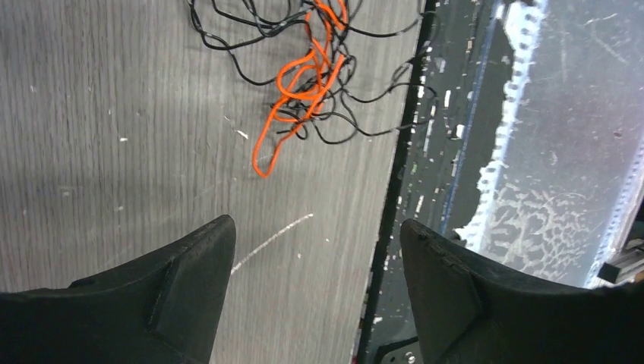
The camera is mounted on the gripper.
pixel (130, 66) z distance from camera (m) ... 0.146
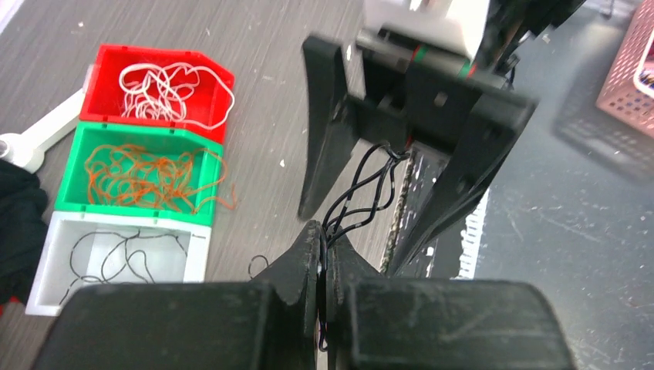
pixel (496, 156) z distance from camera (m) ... 0.154
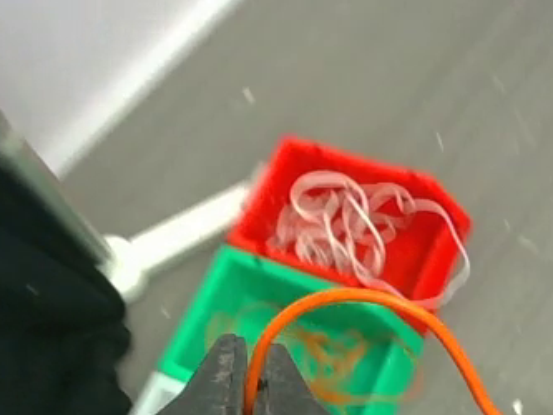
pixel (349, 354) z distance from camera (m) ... 0.621
